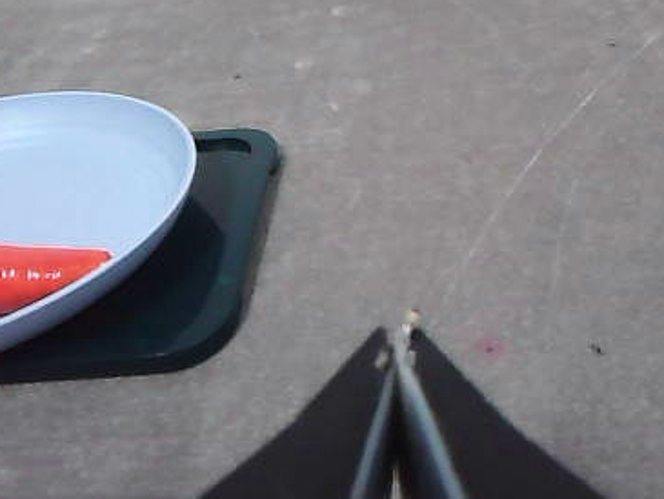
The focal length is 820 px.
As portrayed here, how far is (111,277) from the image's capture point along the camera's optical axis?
0.309 meters

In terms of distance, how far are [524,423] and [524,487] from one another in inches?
7.45

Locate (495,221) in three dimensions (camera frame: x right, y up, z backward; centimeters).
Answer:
(7.1, 1.2, -35.0)

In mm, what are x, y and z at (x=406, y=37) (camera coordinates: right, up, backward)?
(47, 136, -514)

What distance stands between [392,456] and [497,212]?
0.827ft

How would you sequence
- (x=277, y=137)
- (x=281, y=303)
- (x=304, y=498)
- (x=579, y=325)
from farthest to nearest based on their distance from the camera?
(x=277, y=137), (x=281, y=303), (x=579, y=325), (x=304, y=498)

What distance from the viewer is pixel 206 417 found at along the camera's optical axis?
0.287 meters

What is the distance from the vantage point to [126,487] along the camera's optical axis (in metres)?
0.270

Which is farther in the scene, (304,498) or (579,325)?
(579,325)

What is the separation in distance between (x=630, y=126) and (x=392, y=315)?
0.565 ft

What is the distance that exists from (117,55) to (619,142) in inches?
13.09

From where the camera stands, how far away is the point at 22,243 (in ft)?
1.211

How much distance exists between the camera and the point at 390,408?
0.110 m

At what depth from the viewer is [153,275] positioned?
13.56 inches

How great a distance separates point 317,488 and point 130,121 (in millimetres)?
352

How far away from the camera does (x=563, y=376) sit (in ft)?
0.909

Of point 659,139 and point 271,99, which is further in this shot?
point 271,99

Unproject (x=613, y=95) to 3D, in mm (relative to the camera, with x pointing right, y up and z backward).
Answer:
(149, 81, -420)

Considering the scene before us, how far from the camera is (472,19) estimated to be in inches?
20.58

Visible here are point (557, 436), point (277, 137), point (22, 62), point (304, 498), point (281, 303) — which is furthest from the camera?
point (22, 62)

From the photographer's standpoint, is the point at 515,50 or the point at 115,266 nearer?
the point at 115,266

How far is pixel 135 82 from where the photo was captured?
509mm

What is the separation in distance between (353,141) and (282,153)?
0.121ft
